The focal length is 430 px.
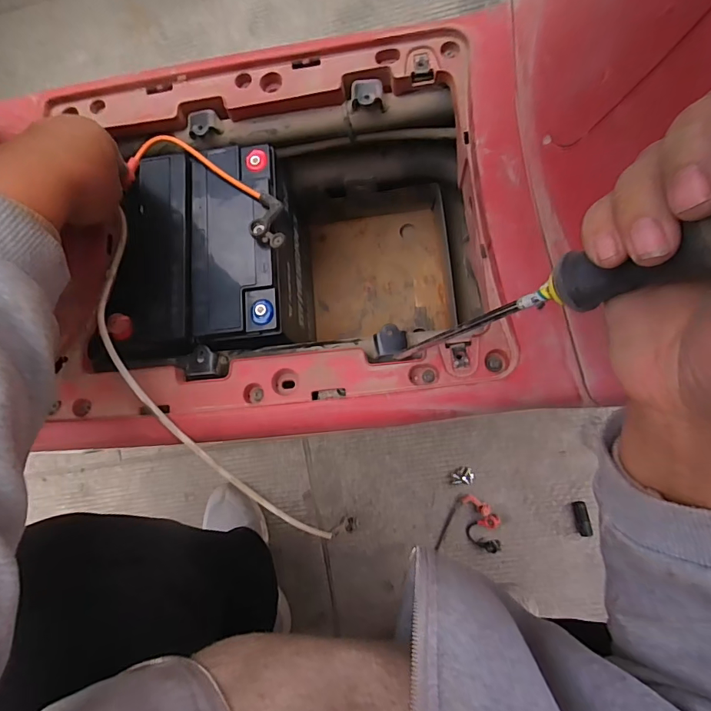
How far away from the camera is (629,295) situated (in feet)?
0.56

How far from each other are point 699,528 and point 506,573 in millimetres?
506

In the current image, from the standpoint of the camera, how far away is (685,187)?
0.13 metres

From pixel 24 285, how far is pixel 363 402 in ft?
0.68

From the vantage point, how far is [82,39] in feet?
2.25

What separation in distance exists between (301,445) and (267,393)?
0.35 meters

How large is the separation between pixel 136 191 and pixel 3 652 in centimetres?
34.4

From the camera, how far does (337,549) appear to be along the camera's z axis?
646mm

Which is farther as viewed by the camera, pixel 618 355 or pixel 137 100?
pixel 137 100

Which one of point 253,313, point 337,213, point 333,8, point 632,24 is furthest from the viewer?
point 333,8

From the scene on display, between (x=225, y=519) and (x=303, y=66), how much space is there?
0.57 m

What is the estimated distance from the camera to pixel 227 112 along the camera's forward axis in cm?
38.8

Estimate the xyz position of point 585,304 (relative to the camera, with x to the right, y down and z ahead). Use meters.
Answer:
(0.092, -0.021, 0.177)

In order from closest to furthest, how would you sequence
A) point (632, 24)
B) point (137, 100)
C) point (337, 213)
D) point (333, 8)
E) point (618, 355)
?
1. point (618, 355)
2. point (632, 24)
3. point (137, 100)
4. point (337, 213)
5. point (333, 8)

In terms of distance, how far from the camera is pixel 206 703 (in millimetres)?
209

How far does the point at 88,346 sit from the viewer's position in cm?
34.7

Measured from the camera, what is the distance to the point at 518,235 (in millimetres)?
296

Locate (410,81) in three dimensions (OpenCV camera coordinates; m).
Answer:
(0.046, -0.232, 0.369)

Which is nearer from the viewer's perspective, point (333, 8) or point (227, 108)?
point (227, 108)

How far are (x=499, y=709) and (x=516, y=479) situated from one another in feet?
1.48

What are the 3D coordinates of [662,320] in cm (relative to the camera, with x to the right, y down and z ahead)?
(10.8, -1.2, 15.6)

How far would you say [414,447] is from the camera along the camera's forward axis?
0.63 metres
